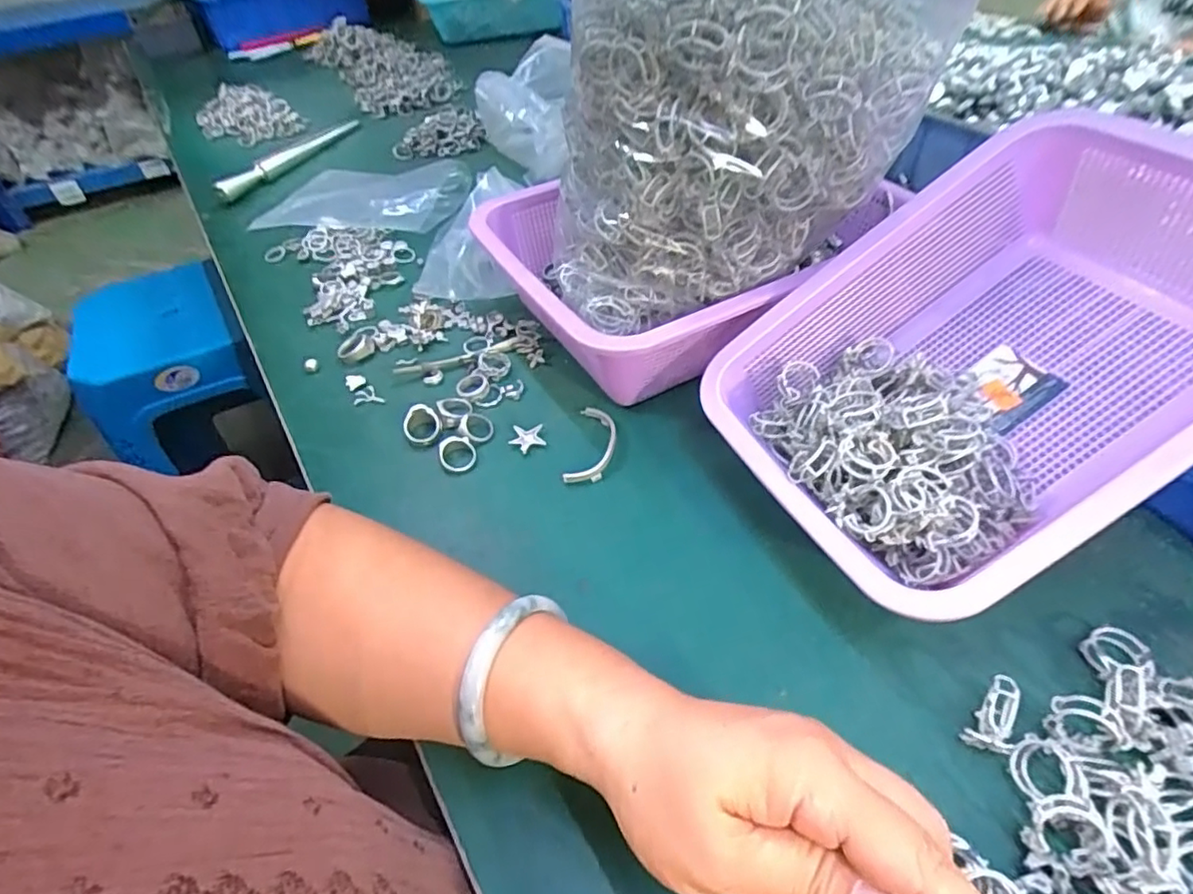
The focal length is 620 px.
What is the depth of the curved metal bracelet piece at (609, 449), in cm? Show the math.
Endpoints: (598, 408), (574, 484)
Physical size ≈ 5.3 cm
Size in pixels = √((598 - 574)² + (484 - 408)²) = 80 px
Distance from the camera = focal length × physical size / size in pixels = 620 × 5.3 / 80 = 41.1 cm
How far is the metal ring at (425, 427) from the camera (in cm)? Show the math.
Endpoints: (422, 403), (422, 446)
Physical size ≈ 3.0 cm
Size in pixels = 446 - 403 = 43 px
Distance from the camera = focal length × physical size / size in pixels = 620 × 3.0 / 43 = 43.3 cm
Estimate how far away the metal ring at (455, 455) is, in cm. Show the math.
Endpoints: (437, 455), (477, 455)
Physical size ≈ 2.6 cm
Size in pixels = 477 - 437 = 40 px
Distance from the camera = focal length × physical size / size in pixels = 620 × 2.6 / 40 = 40.3 cm
